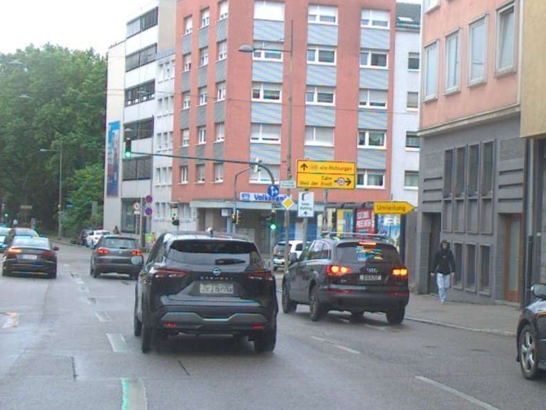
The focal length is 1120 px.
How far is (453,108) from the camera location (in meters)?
34.1

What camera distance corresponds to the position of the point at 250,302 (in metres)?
14.5

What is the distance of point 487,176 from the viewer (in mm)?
31240

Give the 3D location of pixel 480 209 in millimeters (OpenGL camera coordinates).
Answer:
(5868, -120, -31406)

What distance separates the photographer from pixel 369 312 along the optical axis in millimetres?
22534

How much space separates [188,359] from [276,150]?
65881 millimetres

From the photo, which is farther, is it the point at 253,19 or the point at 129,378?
the point at 253,19

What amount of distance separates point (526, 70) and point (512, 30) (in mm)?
2442

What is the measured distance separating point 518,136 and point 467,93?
13.7 ft

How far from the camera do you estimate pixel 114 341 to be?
1697 centimetres

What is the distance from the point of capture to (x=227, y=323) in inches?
569

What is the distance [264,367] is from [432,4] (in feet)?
81.7

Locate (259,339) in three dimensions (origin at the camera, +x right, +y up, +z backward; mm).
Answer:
(-183, -1727, -15193)

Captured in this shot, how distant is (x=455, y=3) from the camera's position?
3418 centimetres

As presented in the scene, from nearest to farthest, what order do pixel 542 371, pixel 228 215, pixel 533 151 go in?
pixel 542 371 < pixel 533 151 < pixel 228 215

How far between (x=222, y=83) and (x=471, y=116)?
4946 cm

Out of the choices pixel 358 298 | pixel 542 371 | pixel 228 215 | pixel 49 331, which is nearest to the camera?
pixel 542 371

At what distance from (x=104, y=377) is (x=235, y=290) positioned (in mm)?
2576

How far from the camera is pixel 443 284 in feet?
106

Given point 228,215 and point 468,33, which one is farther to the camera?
point 228,215

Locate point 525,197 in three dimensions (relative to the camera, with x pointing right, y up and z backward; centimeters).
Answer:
(638, 18, -2804)

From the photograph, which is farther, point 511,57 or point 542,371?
point 511,57

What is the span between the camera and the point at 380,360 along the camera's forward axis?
48.1 ft
